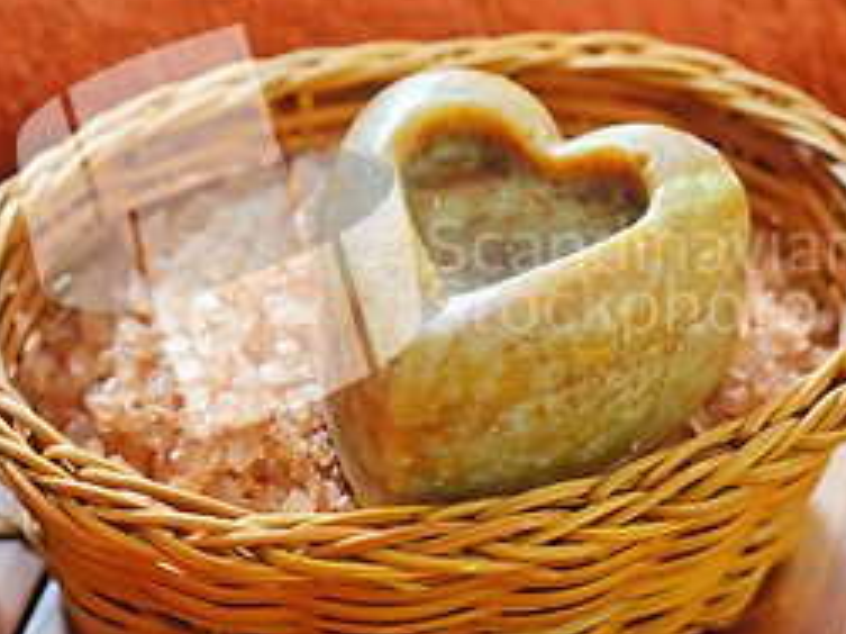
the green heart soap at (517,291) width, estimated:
2.0 inches
